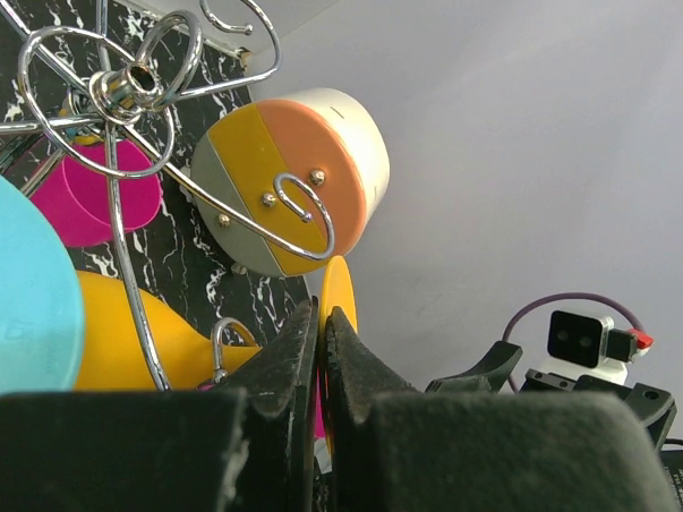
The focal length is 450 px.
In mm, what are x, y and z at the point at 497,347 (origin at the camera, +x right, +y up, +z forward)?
(129, -75, 369)

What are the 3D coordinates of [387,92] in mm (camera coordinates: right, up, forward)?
(82, 289, 784)

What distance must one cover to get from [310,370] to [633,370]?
0.696 metres

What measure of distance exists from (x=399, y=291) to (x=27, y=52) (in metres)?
0.703

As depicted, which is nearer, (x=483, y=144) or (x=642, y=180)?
(x=642, y=180)

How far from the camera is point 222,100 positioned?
2.528 feet

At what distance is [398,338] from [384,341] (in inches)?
1.10

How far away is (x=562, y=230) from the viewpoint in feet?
2.170

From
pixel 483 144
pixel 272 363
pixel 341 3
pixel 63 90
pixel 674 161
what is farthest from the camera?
pixel 341 3

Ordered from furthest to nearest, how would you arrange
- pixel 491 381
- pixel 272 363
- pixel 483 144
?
pixel 483 144
pixel 491 381
pixel 272 363

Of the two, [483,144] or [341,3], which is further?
[341,3]

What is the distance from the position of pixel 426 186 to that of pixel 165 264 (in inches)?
17.22

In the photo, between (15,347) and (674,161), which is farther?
(674,161)

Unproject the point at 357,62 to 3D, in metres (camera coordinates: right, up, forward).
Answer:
(0.029, 0.355, 0.812)

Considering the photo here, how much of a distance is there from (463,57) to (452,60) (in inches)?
0.72

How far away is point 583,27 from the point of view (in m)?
0.631

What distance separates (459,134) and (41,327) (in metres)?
0.711

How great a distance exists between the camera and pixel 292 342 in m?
0.104

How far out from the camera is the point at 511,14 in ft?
2.227

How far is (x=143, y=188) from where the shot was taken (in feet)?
1.197

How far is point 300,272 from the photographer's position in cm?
60.8

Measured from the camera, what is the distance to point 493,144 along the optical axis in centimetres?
70.0

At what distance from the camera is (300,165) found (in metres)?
0.536
